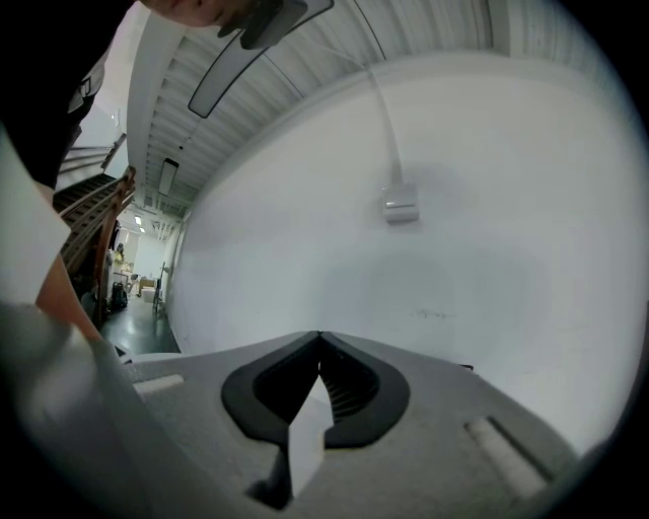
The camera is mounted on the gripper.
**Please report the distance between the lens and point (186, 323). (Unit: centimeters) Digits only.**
122.7

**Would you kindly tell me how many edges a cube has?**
Twelve edges

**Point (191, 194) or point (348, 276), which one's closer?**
point (348, 276)

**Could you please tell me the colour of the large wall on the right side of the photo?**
The large wall is white.

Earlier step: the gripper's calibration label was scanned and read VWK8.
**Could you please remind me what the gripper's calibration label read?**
The calibration label read VWK8.

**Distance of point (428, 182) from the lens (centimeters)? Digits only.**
33.6

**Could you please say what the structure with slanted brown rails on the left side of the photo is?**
It is a staircase with railings.

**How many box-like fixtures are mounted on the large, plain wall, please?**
There is one fixture mounted on the wall.

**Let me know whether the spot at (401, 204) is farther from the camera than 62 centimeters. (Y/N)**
N.

